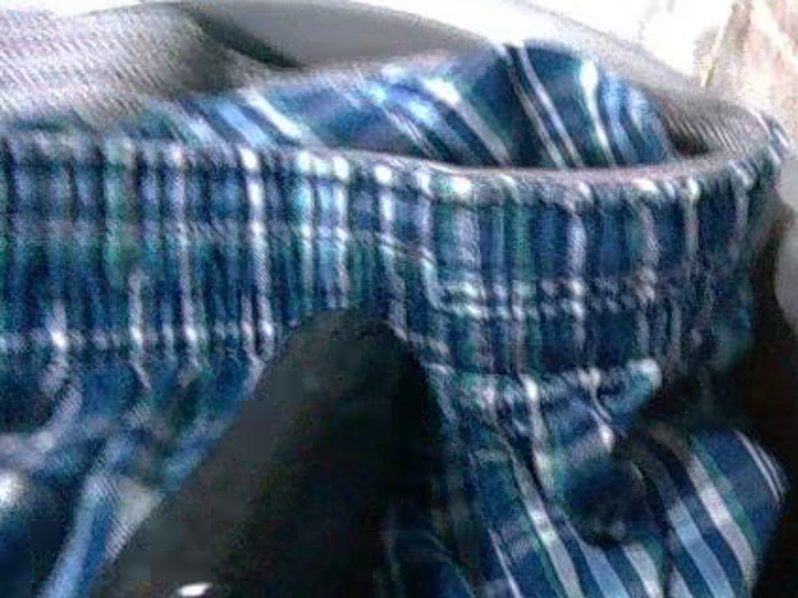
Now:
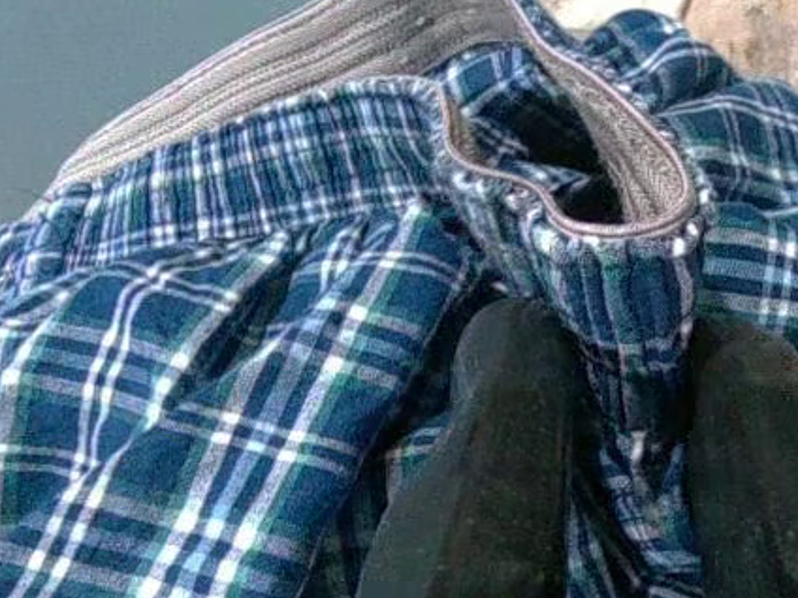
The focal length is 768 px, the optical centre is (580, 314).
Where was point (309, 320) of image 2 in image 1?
out of view
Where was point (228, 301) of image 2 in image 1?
out of view
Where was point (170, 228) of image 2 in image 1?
out of view
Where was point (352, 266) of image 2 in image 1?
out of view
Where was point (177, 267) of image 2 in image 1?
out of view
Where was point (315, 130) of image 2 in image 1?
out of view
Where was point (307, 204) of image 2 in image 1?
out of view
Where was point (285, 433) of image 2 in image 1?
out of view
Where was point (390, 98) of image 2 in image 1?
out of view
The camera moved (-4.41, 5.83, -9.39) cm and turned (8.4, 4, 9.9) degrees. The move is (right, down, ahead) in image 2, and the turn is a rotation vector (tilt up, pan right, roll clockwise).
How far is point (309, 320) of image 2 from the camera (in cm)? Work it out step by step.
Match in image 1: out of view, so can't triangulate
Depth ≈ 11.7 cm
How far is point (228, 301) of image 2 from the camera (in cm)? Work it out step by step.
Match in image 1: out of view, so can't triangulate
Depth ≈ 13.0 cm
